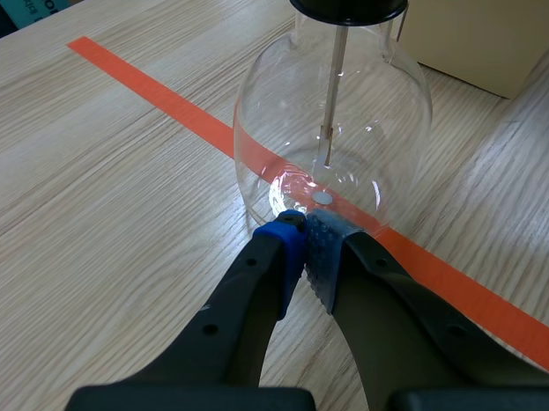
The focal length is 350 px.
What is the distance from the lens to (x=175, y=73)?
0.283 meters

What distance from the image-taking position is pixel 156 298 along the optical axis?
0.582ft

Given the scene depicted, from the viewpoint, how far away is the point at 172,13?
337mm

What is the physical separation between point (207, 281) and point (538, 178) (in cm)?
20.9

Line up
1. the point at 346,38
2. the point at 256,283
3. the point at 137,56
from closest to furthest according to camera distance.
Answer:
the point at 256,283 → the point at 346,38 → the point at 137,56

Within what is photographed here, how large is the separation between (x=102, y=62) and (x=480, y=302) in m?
0.330

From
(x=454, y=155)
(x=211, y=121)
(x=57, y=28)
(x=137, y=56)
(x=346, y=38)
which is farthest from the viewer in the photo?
(x=57, y=28)

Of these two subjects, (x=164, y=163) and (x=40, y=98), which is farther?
(x=40, y=98)

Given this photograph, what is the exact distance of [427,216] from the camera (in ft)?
0.653

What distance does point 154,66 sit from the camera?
0.290m

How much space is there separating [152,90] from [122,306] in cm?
17.4

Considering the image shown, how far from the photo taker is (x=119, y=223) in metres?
0.204

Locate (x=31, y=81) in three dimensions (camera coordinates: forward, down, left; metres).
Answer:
(0.287, -0.103, 0.201)

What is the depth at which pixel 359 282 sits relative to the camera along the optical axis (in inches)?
3.65

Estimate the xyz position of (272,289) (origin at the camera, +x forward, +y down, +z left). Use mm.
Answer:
(94, 23, 0)

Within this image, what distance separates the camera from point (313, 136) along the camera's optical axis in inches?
5.36

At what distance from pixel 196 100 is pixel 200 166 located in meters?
0.066

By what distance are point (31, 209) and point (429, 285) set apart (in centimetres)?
23.6

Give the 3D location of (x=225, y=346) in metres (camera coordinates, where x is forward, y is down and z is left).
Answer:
(0.062, 0.026, 0.009)

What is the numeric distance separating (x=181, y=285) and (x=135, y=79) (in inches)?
7.37

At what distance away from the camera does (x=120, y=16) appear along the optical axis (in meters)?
0.340

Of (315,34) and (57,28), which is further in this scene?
(57,28)

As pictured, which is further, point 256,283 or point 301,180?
point 301,180
